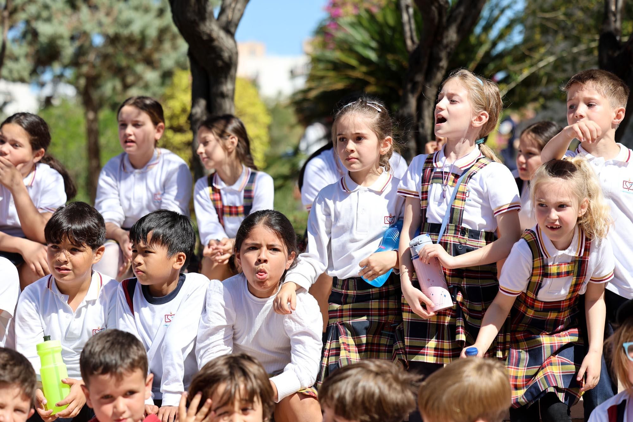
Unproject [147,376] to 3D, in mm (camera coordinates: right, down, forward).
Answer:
(-643, 628, 2387)

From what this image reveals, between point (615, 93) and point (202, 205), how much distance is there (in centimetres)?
249

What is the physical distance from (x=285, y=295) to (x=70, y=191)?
7.20ft

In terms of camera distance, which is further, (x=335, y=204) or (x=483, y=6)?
(x=483, y=6)

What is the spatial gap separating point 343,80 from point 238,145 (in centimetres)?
411

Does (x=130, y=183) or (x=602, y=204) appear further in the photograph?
(x=130, y=183)

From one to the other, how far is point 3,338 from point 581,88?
3055mm

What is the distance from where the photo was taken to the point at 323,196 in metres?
3.25

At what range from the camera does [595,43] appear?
7102mm

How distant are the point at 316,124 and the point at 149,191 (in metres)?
4.86

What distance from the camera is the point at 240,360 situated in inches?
89.3

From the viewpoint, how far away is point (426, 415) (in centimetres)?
219

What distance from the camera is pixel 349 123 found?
3.17 m

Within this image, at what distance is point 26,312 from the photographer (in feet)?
10.0

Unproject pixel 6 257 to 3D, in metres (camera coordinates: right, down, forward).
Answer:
(-1.82, 0.27, 3.71)

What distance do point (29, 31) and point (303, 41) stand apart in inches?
901

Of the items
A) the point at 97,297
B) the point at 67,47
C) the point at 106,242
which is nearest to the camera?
the point at 97,297

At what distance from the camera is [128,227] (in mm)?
4277

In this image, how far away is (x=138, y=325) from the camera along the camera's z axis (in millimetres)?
3021

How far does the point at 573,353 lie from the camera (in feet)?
9.02

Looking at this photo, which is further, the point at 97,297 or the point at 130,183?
the point at 130,183

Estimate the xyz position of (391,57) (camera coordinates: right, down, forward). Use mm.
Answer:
(897, -1851, 7570)

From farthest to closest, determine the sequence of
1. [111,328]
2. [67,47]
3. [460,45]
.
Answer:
[67,47] > [460,45] > [111,328]
